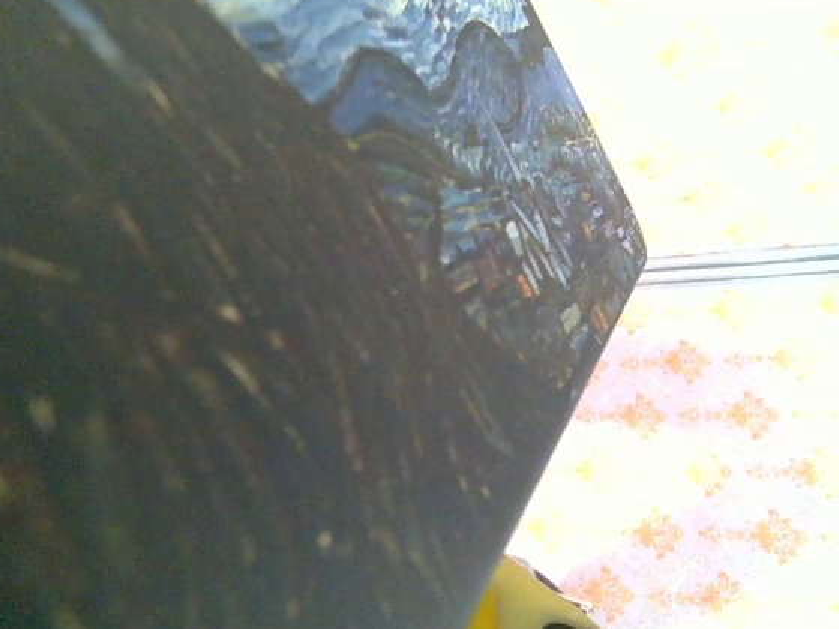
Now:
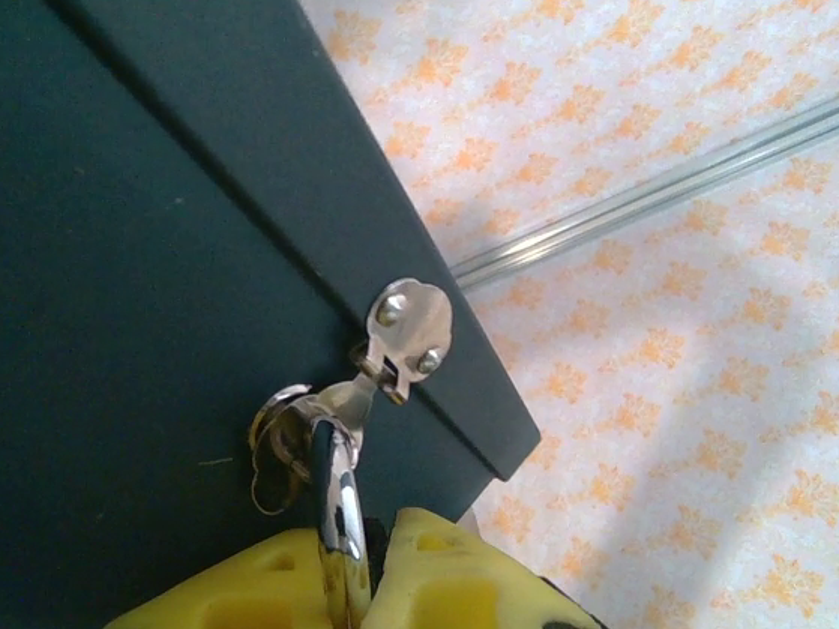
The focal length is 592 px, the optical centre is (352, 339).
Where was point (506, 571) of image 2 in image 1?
moved
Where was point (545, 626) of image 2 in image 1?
on the gripper
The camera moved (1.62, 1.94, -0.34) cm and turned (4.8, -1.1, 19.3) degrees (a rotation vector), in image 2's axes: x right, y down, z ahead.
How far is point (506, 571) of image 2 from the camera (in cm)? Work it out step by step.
Match in image 1: it moved, so can't triangulate
Depth by eye ≈ 7.4 cm
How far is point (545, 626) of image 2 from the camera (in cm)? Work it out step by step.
Match in image 1: it moves with the camera, so can't triangulate
Depth by eye ≈ 6.4 cm
